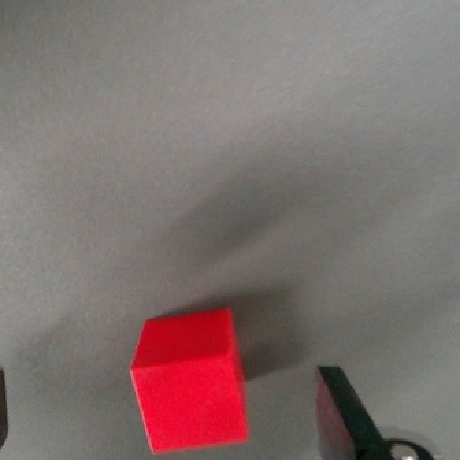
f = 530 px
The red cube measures 0.036 m across.
